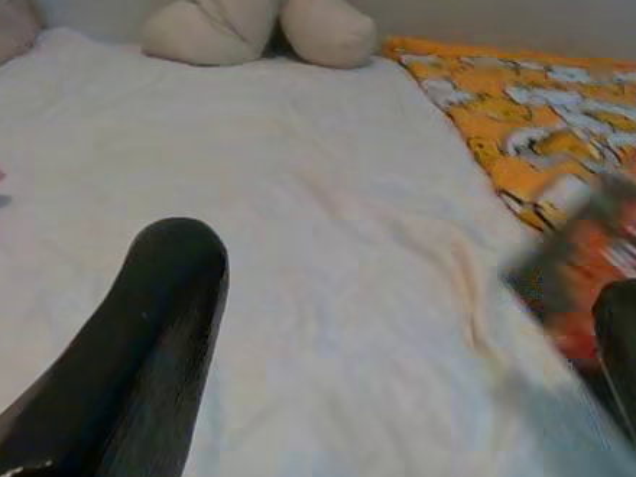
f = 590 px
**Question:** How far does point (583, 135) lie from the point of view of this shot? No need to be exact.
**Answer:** 0.89 m.

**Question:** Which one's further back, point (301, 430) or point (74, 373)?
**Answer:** Point (301, 430).

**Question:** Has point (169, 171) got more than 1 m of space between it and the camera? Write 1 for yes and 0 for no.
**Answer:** 0

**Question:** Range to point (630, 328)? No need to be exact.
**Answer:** 0.09 m.

